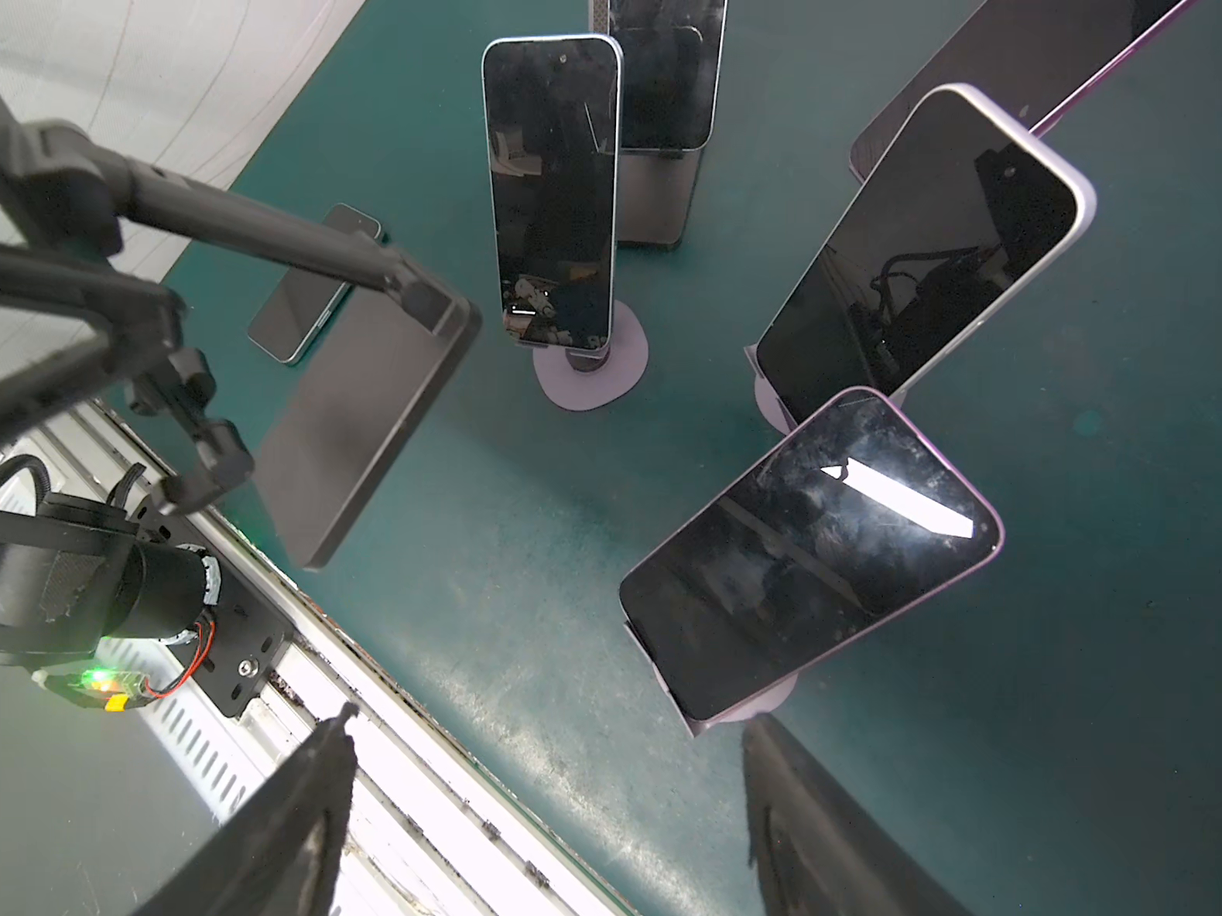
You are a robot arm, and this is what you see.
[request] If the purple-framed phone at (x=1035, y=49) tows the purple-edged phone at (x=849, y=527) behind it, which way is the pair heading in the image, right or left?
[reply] Right
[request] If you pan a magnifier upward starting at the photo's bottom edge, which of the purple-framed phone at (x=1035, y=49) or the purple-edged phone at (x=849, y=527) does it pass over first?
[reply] The purple-edged phone
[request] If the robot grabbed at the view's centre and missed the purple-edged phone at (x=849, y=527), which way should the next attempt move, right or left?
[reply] Right
